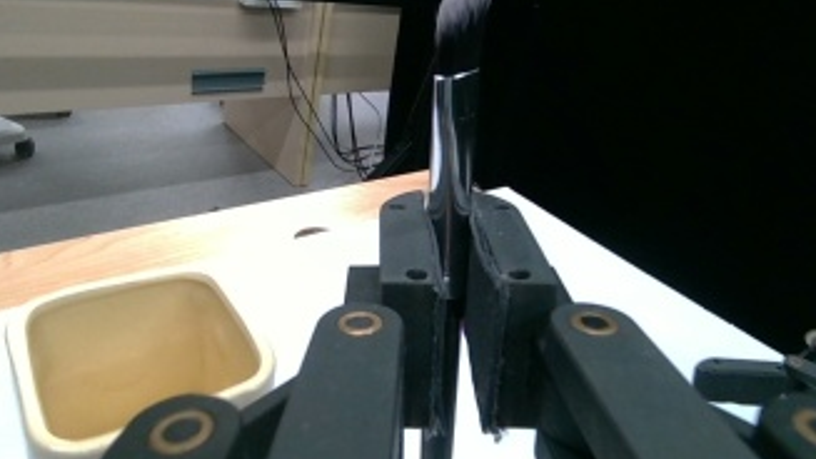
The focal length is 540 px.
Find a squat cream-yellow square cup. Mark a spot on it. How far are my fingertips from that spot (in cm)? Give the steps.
Where the fingertips would meet: at (436, 243), depth ≈ 11.4 cm
Squat cream-yellow square cup: at (123, 343), depth ≈ 23.8 cm
Forward = object depth - fingertip depth = 23.8 - 11.4 = 12.4 cm
Right of the fingertips ≈ -12.7 cm
Down from the fingertips ≈ 5.2 cm
Distance = sqrt(forward^2 + right^2 + down^2) = sqrt(12.4^2 + (-12.7)^2 + 5.2^2) = 18.5 cm
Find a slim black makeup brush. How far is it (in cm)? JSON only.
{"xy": [445, 188], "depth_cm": 9.4}
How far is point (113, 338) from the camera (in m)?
0.23
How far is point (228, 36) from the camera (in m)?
1.43
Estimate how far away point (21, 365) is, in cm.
18.2
